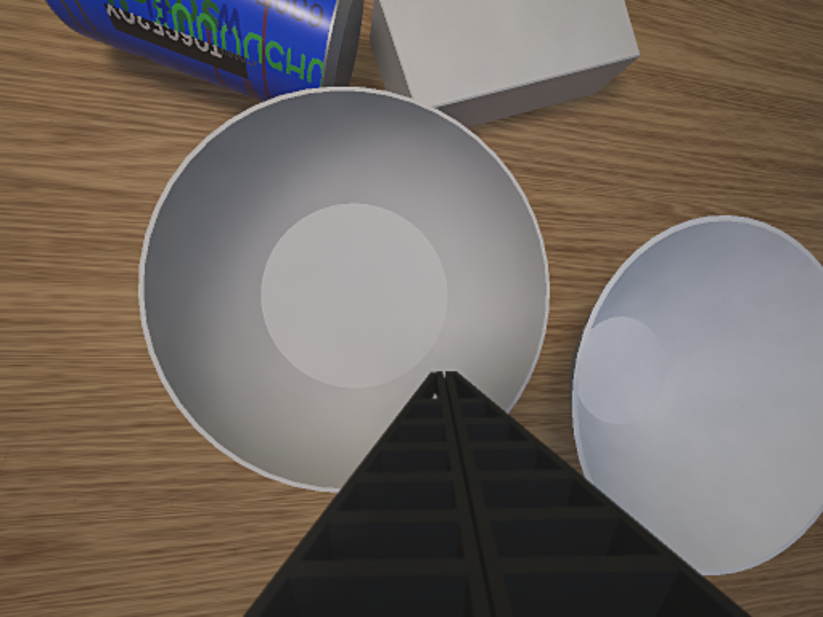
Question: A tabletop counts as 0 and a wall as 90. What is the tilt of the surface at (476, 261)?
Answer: 60°.

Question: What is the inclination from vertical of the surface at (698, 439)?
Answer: 36°.

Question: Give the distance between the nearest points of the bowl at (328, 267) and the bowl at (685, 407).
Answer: 16 millimeters.

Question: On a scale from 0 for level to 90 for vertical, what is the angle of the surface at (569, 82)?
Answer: 90°.

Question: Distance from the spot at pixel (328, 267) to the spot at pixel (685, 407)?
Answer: 246 millimeters.

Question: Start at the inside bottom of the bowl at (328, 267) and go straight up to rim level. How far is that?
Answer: 64 millimeters.

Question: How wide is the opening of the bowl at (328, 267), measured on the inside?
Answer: 156 millimeters.

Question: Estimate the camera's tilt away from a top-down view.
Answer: 11°.

